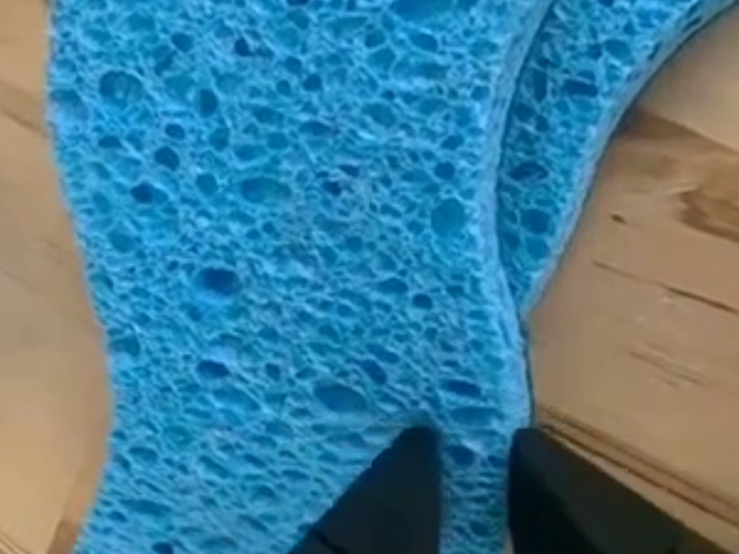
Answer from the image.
extra camera distance the surface at x=565, y=412 compared to the surface at x=422, y=13 ... 33 mm
extra camera distance the surface at x=636, y=158 compared to the surface at x=427, y=35 ... 27 mm
the surface at x=240, y=326 camera distance ... 110 mm
lens-to-surface at x=649, y=407 distance ... 122 mm
the surface at x=193, y=377 depth estimate ... 114 mm
est. distance the surface at x=636, y=158 to the surface at x=427, y=35 ... 45 mm
